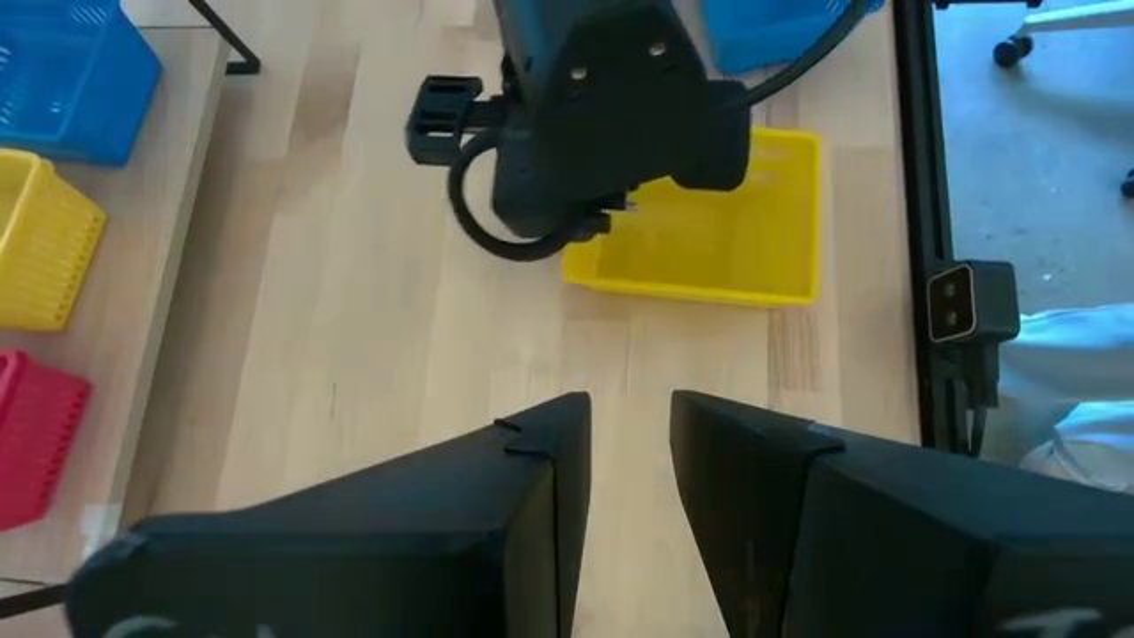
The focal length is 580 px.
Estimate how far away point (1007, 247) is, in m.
1.243
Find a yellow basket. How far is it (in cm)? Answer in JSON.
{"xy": [54, 220], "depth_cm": 37.1}
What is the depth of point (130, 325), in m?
0.395
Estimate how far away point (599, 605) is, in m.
0.369
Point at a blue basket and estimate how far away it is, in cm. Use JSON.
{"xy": [89, 123], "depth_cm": 38.6}
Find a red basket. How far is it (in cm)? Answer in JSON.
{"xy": [45, 392], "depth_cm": 34.8}
